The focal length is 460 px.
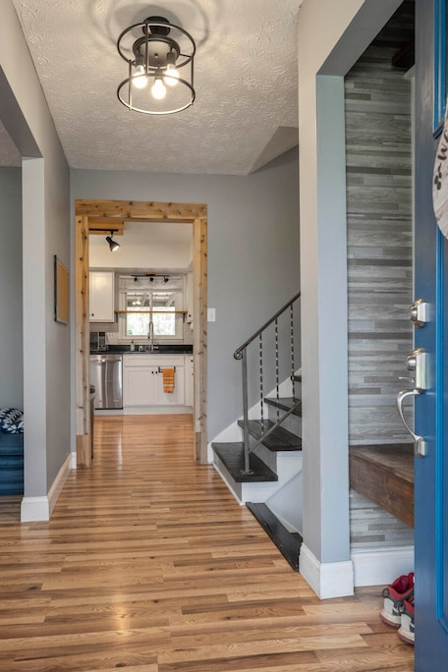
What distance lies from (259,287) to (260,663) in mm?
3116

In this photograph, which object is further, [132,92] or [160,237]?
[160,237]

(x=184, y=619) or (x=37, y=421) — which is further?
(x=37, y=421)

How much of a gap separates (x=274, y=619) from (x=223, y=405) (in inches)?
93.9

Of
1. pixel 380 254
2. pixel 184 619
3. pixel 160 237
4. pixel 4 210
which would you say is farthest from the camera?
pixel 160 237

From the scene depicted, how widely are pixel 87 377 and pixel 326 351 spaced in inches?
103

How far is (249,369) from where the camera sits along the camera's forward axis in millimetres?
4032

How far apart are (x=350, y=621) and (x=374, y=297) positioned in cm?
125

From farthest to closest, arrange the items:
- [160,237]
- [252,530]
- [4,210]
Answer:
[160,237]
[4,210]
[252,530]

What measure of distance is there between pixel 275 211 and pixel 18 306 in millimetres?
2361

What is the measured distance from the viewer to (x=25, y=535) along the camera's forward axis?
93.7 inches

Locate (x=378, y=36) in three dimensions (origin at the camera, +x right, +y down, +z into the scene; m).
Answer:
(0.65, -1.26, 2.04)

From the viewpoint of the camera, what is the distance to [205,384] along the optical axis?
4.01m

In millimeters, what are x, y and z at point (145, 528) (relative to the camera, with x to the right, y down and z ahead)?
(-445, 1085, 2531)

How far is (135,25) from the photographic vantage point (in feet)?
6.69

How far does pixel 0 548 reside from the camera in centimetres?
221

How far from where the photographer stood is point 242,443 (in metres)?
3.85

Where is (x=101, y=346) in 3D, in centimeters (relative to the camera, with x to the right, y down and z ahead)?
(-206, 18, 754)

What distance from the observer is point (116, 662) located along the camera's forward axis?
1.39 metres

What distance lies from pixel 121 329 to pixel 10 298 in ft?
14.1

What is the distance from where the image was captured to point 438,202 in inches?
45.0

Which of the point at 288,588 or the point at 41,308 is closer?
the point at 288,588

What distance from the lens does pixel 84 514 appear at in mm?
2726
